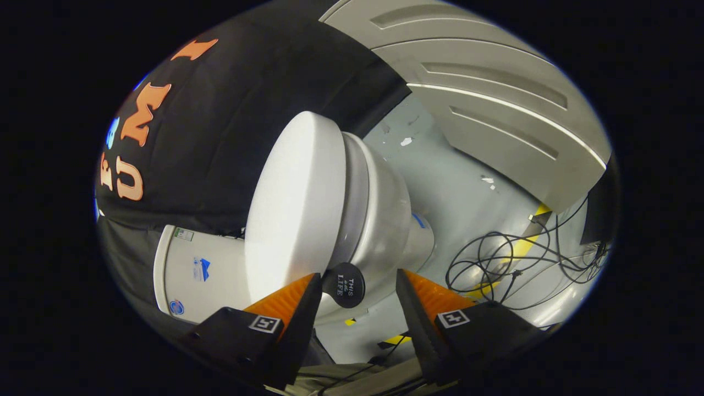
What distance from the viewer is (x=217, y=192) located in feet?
2.89

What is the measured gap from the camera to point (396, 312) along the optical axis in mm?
516

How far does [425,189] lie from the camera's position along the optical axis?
634mm

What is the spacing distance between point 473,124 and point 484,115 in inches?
2.72

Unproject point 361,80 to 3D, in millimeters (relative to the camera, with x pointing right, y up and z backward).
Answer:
(26, 800, -771)

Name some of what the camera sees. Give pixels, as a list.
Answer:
- bowl (385, 220)

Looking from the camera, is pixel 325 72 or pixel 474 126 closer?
pixel 474 126

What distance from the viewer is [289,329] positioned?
2.56 inches

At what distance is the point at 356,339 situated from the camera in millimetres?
554

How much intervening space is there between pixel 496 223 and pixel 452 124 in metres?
0.36

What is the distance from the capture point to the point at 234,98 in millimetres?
544

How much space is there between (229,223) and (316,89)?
3.876 ft

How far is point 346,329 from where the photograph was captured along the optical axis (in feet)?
1.95

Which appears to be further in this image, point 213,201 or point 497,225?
point 213,201

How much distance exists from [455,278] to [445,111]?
55.1cm

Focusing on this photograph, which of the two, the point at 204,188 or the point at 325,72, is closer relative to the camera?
the point at 325,72

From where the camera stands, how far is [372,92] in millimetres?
869

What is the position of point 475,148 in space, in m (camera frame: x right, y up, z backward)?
(0.347, 0.191, -0.420)
